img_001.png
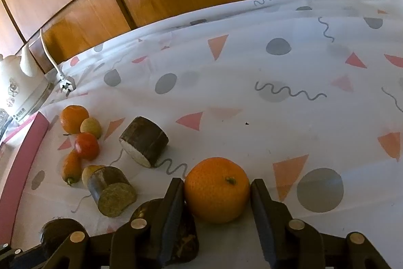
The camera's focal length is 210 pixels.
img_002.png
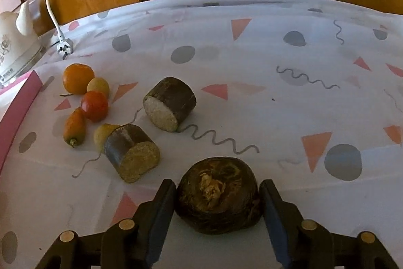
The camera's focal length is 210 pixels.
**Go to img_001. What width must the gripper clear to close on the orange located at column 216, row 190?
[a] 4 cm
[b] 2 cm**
[a]

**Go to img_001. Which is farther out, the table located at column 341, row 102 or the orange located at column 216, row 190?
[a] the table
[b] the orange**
[a]

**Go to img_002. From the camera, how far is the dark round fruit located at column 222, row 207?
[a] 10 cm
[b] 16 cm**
[a]

